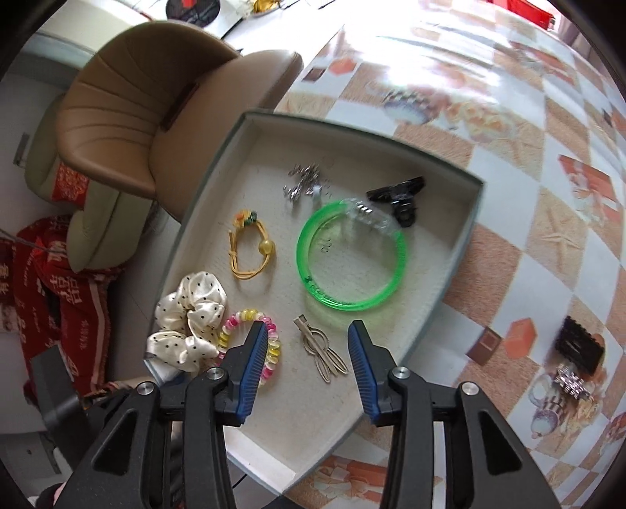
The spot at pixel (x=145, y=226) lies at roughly 122.4 cm from the camera.
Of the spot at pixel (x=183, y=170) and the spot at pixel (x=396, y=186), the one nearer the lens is the spot at pixel (x=396, y=186).
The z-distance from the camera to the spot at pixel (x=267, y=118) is 18.4 cm.
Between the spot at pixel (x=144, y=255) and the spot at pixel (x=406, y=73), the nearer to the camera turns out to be the spot at pixel (x=406, y=73).
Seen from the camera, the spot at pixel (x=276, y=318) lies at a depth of 19.1 cm.
